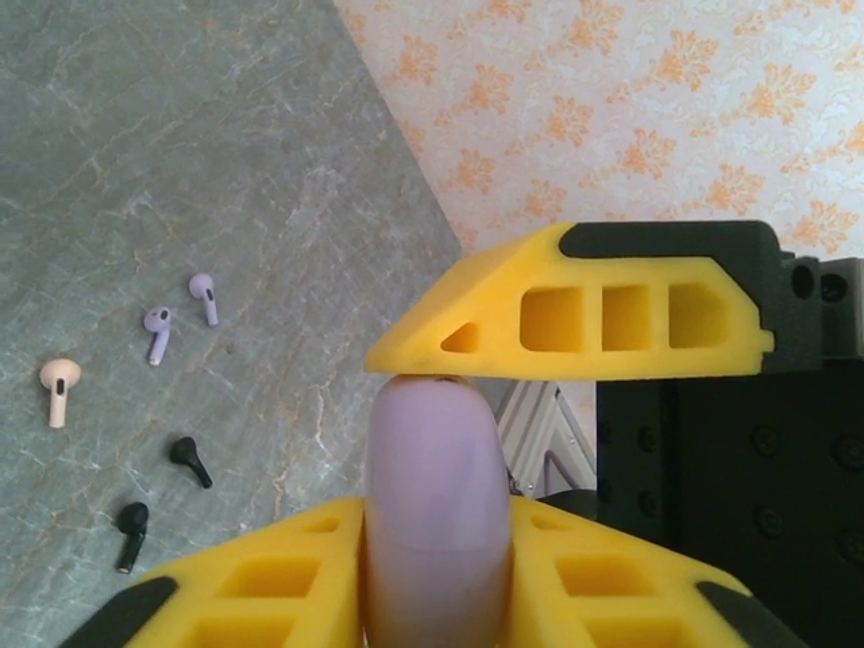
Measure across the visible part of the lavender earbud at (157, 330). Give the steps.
True size: about 3.3 cm
Edges: (157, 307), (157, 365)
Apparent size = 365 - 307 = 58 px
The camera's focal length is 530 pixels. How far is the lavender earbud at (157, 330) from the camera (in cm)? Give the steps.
Distance from the camera = focal length * true size / apparent size = 530 * 3.3 / 58 = 30.2 cm
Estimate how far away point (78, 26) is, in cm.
32.0
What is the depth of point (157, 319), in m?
0.295
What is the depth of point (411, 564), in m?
0.067
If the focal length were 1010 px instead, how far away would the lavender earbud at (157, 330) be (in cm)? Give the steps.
Distance from the camera = focal length * true size / apparent size = 1010 * 3.3 / 58 = 57.5 cm
